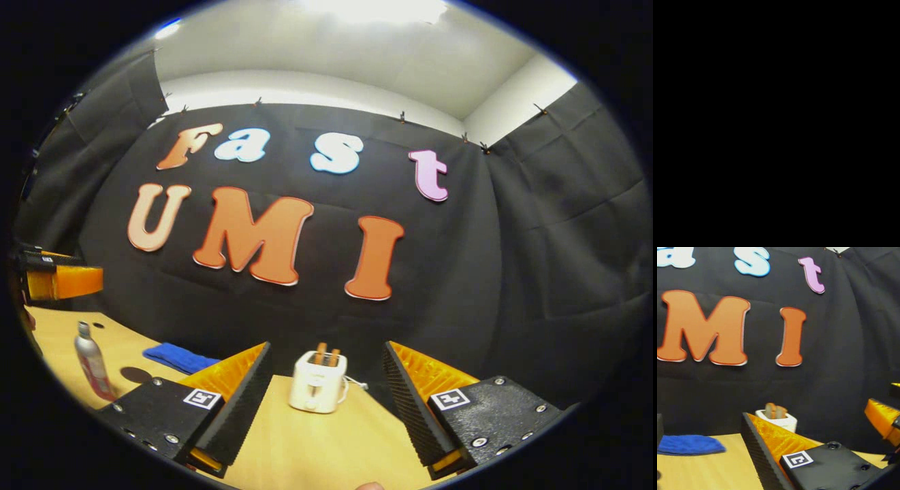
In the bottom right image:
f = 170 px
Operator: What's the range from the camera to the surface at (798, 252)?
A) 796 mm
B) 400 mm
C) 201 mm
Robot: A
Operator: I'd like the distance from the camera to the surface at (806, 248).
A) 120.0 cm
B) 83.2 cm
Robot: B
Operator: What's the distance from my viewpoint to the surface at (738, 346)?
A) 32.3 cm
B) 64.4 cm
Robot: B
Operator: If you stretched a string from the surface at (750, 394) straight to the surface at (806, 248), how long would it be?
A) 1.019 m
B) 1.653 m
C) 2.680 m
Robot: A
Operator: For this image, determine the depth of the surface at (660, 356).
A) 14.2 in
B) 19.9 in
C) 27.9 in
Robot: B
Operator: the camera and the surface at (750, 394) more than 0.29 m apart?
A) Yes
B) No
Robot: A
